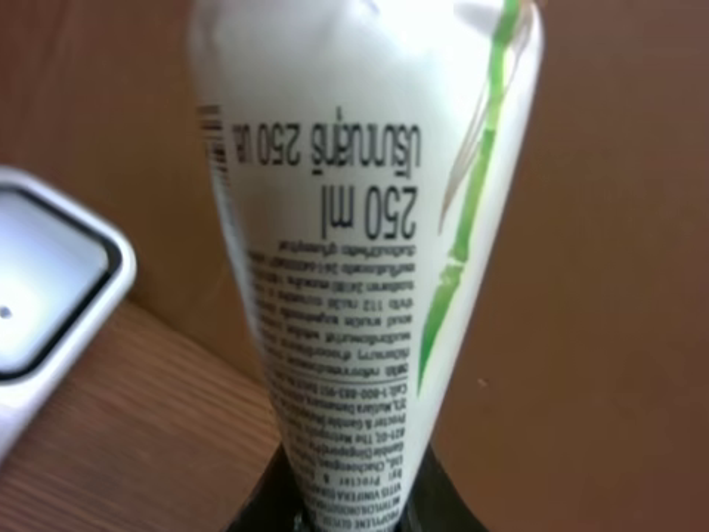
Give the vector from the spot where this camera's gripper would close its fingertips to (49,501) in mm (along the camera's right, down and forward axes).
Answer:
(-146, 79, 134)

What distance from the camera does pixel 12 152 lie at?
1.001ft

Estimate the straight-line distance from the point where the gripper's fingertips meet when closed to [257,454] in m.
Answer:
0.251

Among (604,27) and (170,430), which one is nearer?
(604,27)

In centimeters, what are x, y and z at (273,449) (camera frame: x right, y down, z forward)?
(-5.6, 12.7, 33.1)

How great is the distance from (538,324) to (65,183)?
12.79 inches

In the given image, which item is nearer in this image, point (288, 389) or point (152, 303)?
point (288, 389)

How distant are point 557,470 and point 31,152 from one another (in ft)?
1.470

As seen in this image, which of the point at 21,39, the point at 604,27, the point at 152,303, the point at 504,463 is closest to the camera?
the point at 604,27

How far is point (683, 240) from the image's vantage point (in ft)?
0.901

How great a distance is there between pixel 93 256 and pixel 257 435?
0.167 m

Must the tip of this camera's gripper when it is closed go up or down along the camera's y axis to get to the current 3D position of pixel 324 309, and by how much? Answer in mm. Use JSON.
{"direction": "up", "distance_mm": 29}

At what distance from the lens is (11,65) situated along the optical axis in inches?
10.97

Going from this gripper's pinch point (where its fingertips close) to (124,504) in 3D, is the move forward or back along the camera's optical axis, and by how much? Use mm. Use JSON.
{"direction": "forward", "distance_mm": 154}

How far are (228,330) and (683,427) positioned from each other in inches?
13.34

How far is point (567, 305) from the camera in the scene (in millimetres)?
308

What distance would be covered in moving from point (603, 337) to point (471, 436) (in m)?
0.129

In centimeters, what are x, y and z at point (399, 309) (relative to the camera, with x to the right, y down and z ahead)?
(0.5, 0.5, 5.7)

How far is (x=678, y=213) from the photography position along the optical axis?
0.267m

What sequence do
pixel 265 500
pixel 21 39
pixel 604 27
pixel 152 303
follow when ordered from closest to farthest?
pixel 265 500, pixel 604 27, pixel 21 39, pixel 152 303

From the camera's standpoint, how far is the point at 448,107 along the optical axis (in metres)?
0.052

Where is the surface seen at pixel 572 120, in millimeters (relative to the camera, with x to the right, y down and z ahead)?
(115, -76, 250)

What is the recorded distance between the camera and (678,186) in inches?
10.22

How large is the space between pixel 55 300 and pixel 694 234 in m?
0.336

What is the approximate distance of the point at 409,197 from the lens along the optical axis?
5.3cm

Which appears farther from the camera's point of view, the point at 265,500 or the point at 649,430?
the point at 649,430

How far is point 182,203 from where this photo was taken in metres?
0.308
